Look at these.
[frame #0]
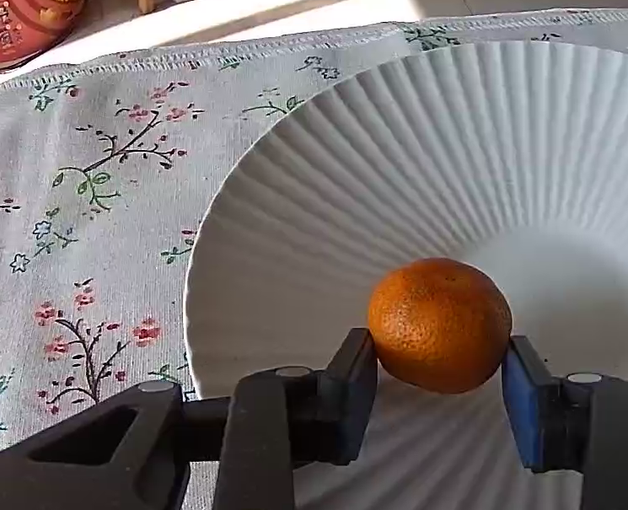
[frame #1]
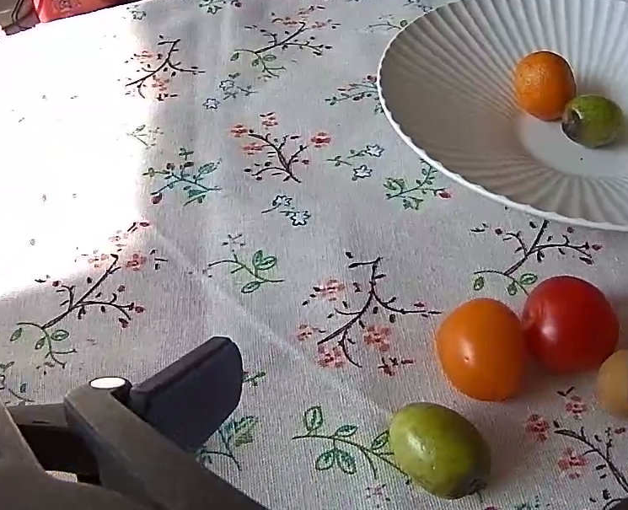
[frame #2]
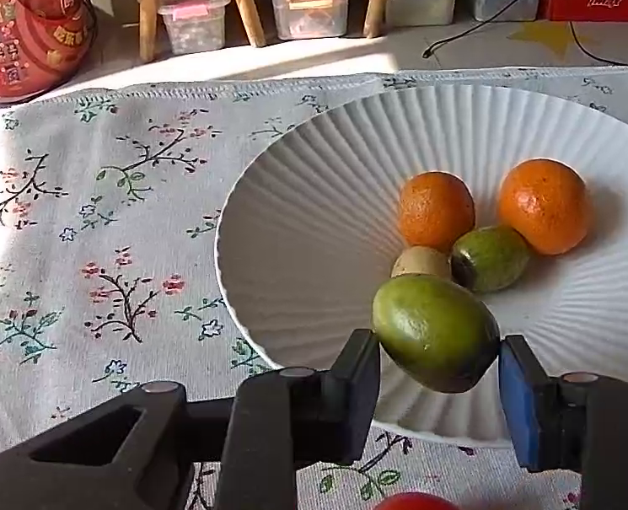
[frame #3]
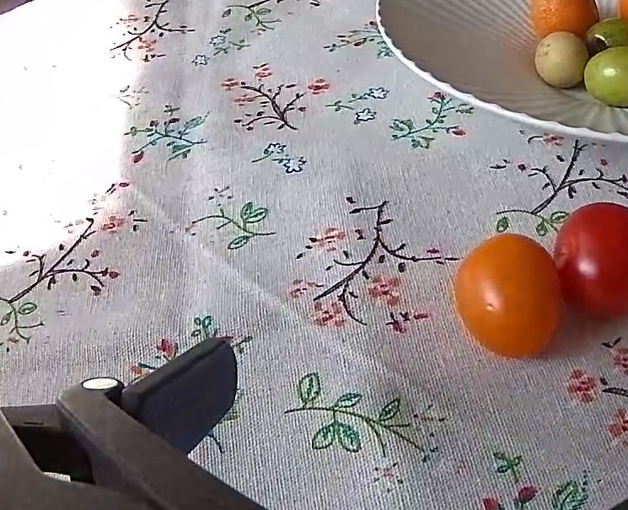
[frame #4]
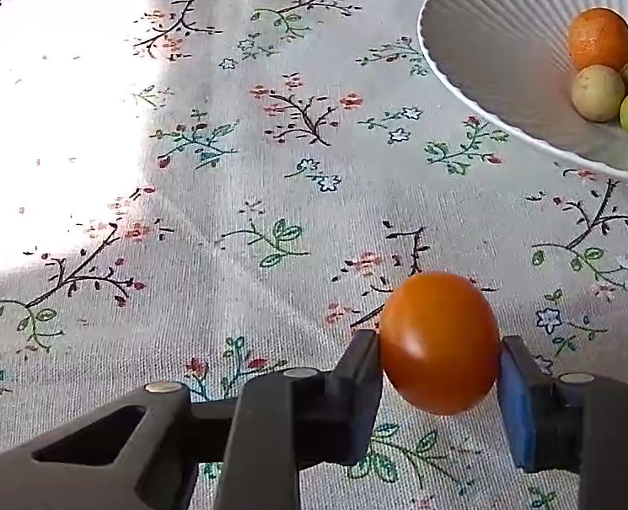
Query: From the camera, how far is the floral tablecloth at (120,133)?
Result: Measured from the camera, the floral tablecloth at (120,133) is 28 centimeters away.
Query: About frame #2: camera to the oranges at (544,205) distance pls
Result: As far as I can tell, the oranges at (544,205) are 24 centimeters from the camera.
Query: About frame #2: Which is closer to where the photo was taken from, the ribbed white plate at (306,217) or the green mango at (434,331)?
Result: Measured from the camera, the closer of the ribbed white plate at (306,217) and the green mango at (434,331) is the green mango.
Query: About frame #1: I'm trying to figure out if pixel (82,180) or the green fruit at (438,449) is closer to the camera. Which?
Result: Weighing pixel (82,180) against the green fruit at (438,449) for camera distance, the nearer is the green fruit at (438,449).
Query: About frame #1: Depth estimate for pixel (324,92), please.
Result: From the lens, pixel (324,92) is about 36 centimeters away.
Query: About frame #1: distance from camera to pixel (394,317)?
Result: Pixel (394,317) appears at a camera distance of 25 centimeters.
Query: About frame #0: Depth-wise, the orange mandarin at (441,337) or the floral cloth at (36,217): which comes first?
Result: Looking at the orange mandarin at (441,337) and the floral cloth at (36,217), what sits nearer the lens is the orange mandarin.
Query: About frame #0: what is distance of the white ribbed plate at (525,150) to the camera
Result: The white ribbed plate at (525,150) sits 22 centimeters from the camera.
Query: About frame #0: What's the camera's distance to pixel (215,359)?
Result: Measured from the camera, pixel (215,359) is 16 centimeters away.
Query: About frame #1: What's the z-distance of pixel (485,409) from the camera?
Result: Pixel (485,409) sits 22 centimeters from the camera.
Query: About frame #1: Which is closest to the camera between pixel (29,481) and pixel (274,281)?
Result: Between pixel (29,481) and pixel (274,281), the lens is nearest to pixel (29,481).
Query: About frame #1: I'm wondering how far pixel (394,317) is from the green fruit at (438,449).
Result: Going straight from the green fruit at (438,449) to pixel (394,317) covers 7 centimeters.
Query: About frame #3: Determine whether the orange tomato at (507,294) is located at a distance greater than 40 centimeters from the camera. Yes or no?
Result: No
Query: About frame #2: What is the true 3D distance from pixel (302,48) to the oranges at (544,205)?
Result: In the real scene, pixel (302,48) and the oranges at (544,205) are separated by 103 centimeters, point to point.
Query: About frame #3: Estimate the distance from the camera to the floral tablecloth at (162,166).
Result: The depth of the floral tablecloth at (162,166) is 27 centimeters.
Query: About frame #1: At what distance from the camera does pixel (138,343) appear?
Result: The camera is separated from pixel (138,343) by 25 centimeters.
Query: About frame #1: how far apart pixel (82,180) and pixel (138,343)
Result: Going straight from pixel (82,180) to pixel (138,343) covers 11 centimeters.
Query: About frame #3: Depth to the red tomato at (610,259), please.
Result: Looking through the camera, the red tomato at (610,259) is about 17 centimeters away.
